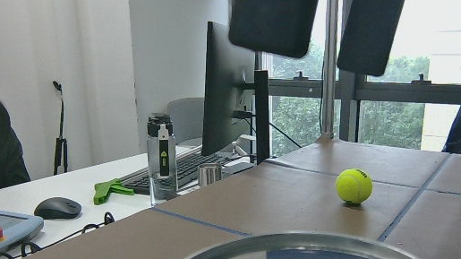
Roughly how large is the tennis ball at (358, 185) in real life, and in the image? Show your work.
Actual span: about 6.5 cm
Endpoints: (336, 185), (371, 185)
Apparent span = 371 - 336 = 35 px
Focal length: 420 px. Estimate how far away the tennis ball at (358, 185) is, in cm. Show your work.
Distance from the camera = focal length * actual span / apparent span = 420 * 6.5 / 35 = 78.0 cm
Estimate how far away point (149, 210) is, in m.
0.756
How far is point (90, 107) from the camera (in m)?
2.471
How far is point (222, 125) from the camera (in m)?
1.099
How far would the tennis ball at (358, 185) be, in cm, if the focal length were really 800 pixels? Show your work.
Distance from the camera = focal length * actual span / apparent span = 800 * 6.5 / 35 = 148.6 cm
